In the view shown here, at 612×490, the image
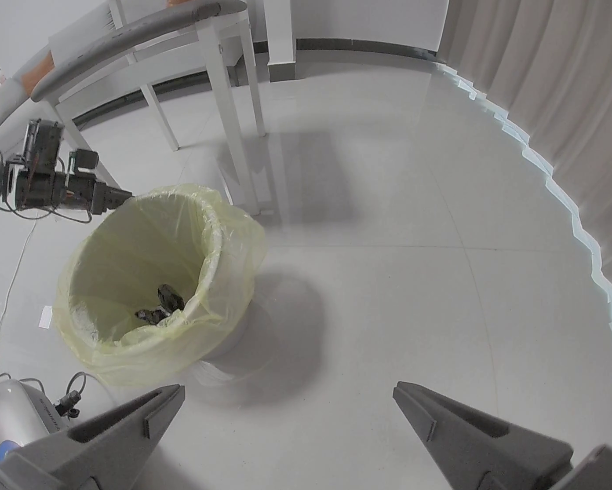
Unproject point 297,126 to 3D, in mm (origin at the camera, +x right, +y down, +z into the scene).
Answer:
(-24, -436, 801)

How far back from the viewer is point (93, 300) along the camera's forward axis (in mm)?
232

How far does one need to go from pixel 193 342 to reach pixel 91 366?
118mm

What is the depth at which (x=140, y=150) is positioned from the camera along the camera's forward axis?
31.18 inches

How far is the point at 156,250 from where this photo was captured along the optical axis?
32.6cm

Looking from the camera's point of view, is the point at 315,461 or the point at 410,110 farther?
the point at 410,110

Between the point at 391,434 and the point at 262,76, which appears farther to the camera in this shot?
the point at 262,76

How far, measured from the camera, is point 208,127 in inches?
32.85

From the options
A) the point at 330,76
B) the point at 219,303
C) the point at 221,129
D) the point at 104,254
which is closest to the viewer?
the point at 219,303

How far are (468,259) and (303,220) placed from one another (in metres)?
0.419

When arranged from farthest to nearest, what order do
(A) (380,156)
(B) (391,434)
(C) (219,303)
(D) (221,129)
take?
(D) (221,129) → (A) (380,156) → (B) (391,434) → (C) (219,303)

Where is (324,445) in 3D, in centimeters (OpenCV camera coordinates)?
(3.9, 33.4, 29.7)

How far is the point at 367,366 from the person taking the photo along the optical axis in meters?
0.374

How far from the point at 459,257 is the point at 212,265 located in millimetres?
548

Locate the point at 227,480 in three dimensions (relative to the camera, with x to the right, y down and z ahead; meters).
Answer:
(-0.128, 0.402, 0.254)

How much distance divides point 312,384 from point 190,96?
1441 mm

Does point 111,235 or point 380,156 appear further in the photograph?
point 380,156

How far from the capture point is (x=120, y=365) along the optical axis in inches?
6.60

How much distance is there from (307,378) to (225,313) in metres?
0.229

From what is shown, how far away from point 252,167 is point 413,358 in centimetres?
64.7

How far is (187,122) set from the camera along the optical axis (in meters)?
0.879

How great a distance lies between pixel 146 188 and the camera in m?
0.650

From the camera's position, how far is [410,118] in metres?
0.865
